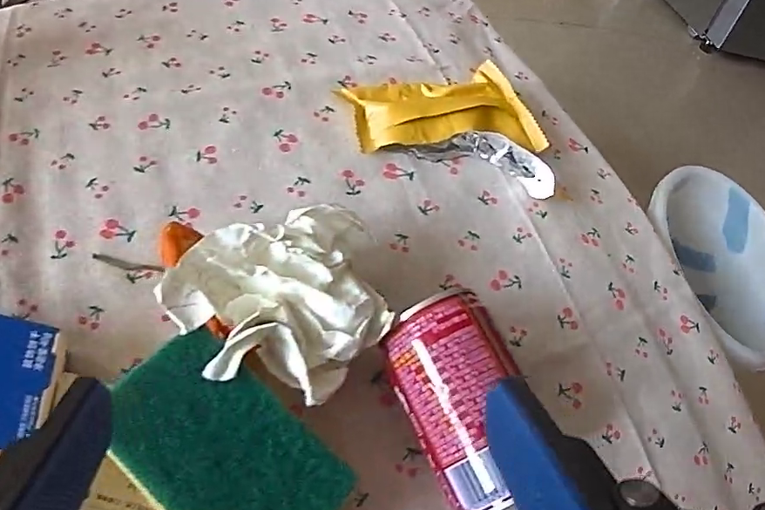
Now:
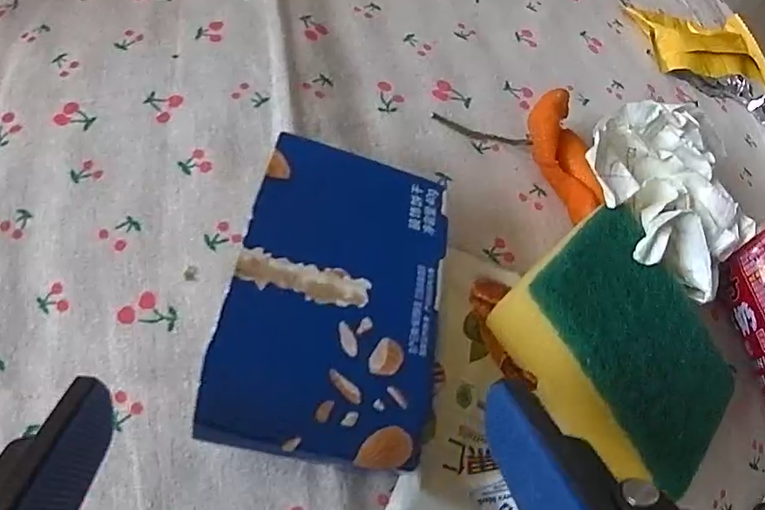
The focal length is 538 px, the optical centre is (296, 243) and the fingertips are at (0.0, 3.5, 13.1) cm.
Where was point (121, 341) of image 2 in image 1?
out of view
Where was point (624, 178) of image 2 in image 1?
[199, 305]
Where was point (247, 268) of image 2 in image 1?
out of view
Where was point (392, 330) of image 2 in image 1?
[3, 444]
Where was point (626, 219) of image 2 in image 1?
[202, 341]
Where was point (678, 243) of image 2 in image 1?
[274, 352]
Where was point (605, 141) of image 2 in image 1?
[183, 274]
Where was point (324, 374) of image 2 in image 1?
out of view
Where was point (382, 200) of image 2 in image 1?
[6, 347]
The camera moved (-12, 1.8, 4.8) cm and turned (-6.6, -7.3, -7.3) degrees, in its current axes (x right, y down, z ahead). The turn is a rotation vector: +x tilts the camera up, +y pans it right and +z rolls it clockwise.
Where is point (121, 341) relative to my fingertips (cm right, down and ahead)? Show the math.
Match in image 1: out of view, so can't triangulate
Estimated depth ≈ 15.7 cm
Right of the camera ≈ -5.4 cm
Down from the camera ≈ 3.0 cm
Offset = (right, down, depth) - fingertips = (-5.4, 3.0, 15.7) - (0.0, 3.5, 13.1) = (-5.4, -0.5, 2.6) cm
Would the fingertips close on that exact spot? no
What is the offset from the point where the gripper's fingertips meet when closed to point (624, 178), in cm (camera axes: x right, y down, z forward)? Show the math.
Match in image 1: (199, 305)
Lens distortion: too large to triangulate
Estimated depth ≈ 15.1 cm
Right of the camera ≈ 10.7 cm
Down from the camera ≈ -2.1 cm
Offset = (right, down, depth) - fingertips = (10.7, -2.1, 15.1) - (0.0, 3.5, 13.1) = (10.7, -5.6, 2.0) cm
Would the fingertips close on that exact spot? no
